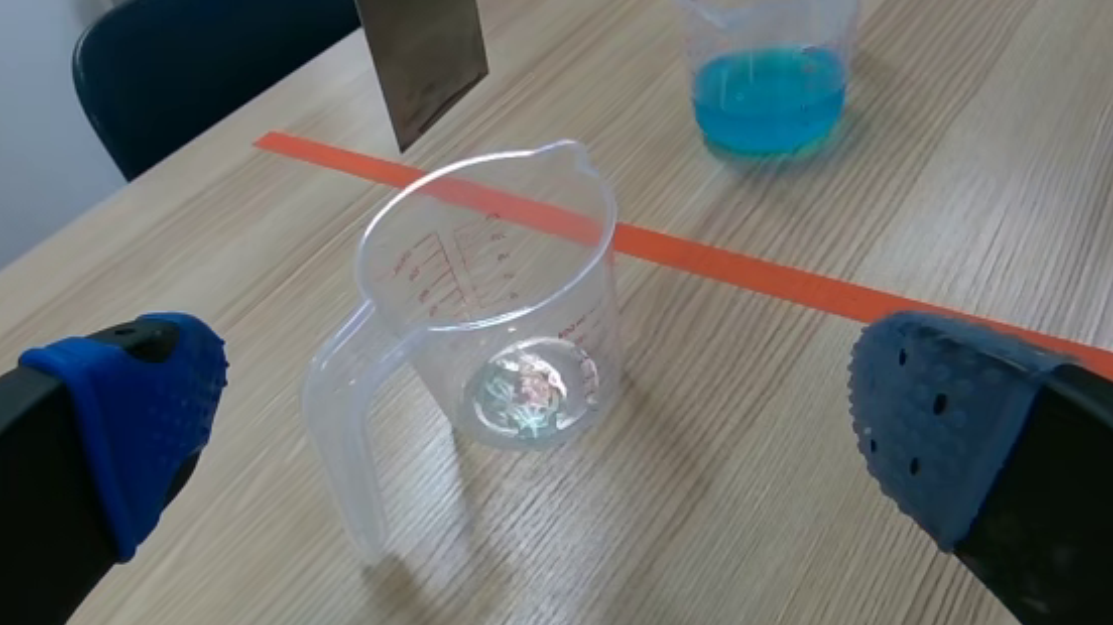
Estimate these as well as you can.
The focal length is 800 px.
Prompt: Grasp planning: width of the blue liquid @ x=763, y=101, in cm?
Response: It measures about 7.3 cm.

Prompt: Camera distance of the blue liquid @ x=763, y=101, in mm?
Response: Estimated at 385 mm.

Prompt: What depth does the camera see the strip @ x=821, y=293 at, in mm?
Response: About 331 mm.

